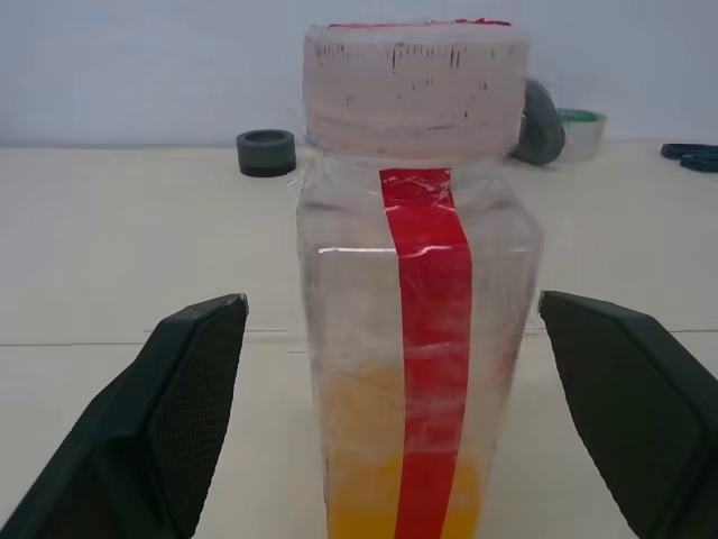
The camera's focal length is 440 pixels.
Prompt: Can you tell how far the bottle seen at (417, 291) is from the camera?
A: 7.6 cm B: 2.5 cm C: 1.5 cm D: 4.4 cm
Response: A

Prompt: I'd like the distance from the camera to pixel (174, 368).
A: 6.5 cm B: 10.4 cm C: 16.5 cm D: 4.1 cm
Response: A

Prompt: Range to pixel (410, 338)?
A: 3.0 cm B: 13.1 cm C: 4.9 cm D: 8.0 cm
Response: D

